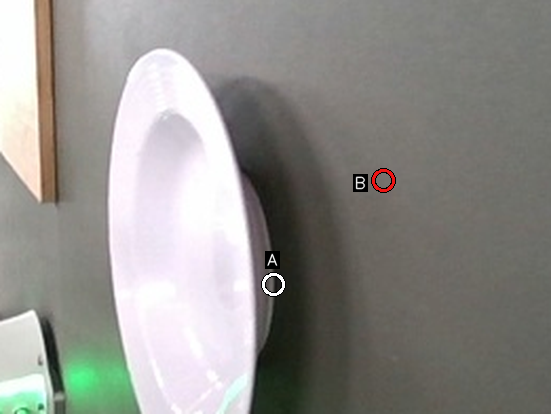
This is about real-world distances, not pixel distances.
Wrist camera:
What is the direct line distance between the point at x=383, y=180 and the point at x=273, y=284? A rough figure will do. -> 10 centimetres
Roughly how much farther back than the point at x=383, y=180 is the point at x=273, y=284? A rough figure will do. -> 8 centimetres
